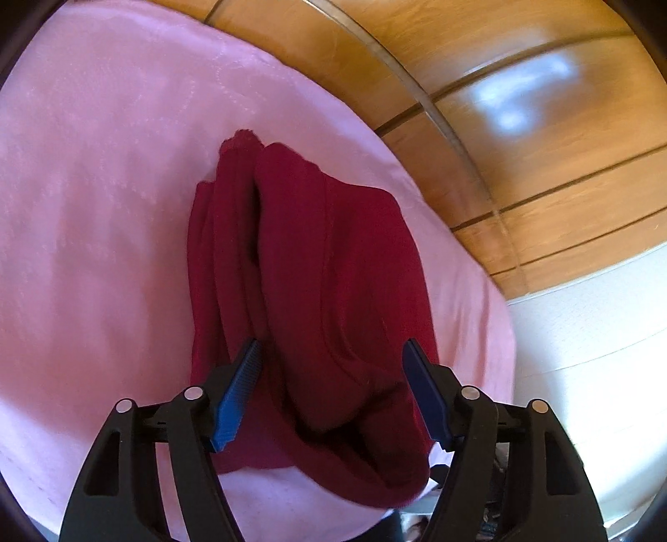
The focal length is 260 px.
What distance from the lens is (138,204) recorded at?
0.15 meters

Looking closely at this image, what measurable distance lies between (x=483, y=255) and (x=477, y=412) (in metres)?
0.93

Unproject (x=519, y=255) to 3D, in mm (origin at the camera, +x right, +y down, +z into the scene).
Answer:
(708, -75, 803)

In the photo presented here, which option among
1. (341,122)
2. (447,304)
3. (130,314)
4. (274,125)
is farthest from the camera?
(447,304)

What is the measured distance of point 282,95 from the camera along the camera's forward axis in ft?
0.97

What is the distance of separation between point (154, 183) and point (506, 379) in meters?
1.17

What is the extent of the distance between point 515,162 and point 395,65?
0.36m

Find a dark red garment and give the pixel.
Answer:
(317, 292)

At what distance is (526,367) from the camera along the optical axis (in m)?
1.00

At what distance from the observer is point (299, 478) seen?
0.17 meters

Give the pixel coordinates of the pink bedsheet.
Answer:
[104, 209]

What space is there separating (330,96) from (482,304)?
70.7 cm

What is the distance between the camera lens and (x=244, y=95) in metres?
0.24

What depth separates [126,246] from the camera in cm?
13.9

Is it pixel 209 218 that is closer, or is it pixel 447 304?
pixel 209 218

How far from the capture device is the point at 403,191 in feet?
1.61

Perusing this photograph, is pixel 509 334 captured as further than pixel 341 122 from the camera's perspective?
Yes

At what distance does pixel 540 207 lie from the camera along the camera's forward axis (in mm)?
562

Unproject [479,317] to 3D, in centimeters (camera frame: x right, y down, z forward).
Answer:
(42.7, 12.4, 66.6)
